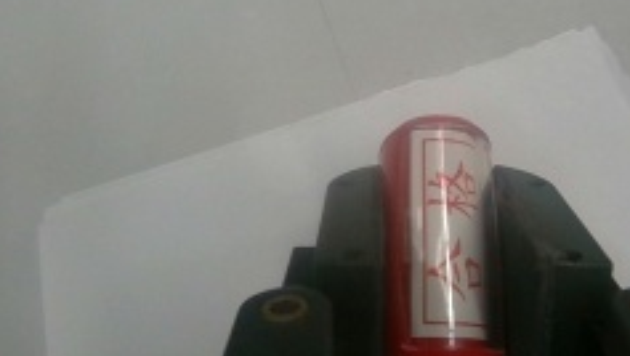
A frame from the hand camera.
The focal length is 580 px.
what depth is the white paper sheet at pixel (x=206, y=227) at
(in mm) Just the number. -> 143
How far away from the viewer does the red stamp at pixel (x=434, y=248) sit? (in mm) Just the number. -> 88
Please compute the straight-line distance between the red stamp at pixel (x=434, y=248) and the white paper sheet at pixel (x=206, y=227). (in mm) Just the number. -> 71
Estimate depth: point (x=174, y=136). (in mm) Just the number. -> 156
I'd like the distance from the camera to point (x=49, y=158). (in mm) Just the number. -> 158
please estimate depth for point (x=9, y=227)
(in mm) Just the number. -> 152
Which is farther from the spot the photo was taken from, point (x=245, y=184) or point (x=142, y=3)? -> point (x=142, y=3)
